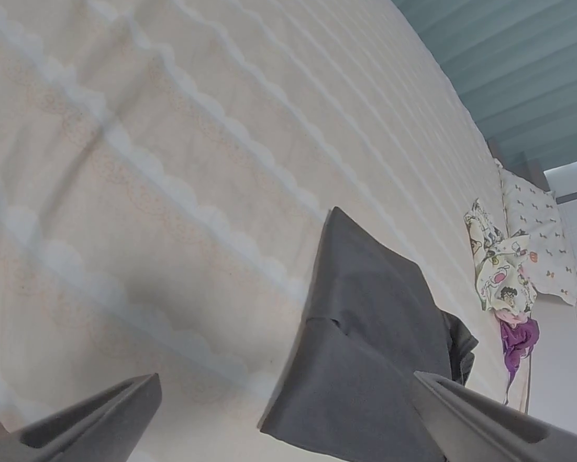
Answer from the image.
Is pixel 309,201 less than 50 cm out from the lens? yes
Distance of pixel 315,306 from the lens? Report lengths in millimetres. about 210 mm
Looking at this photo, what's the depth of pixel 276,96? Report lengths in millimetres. about 251 mm
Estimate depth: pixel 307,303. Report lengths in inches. about 8.3 in
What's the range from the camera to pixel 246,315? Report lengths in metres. about 0.174 m
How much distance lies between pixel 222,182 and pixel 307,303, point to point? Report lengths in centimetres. about 11.3 cm
